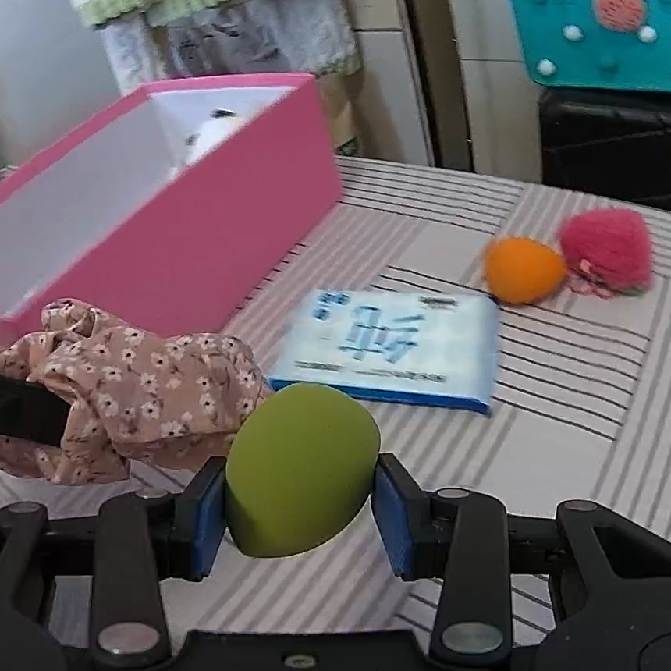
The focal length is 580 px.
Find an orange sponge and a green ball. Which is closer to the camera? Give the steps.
Orange sponge: at (520, 268), depth: about 32.4 cm
Green ball: at (303, 455), depth: about 13.2 cm
Compare the depths: 13.2 < 32.4
Answer: green ball
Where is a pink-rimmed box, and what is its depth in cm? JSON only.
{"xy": [160, 261], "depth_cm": 33.6}
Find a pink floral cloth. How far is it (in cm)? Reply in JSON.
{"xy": [165, 402], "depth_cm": 17.4}
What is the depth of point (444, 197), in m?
0.44
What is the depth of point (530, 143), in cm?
111.5
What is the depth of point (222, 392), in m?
0.18
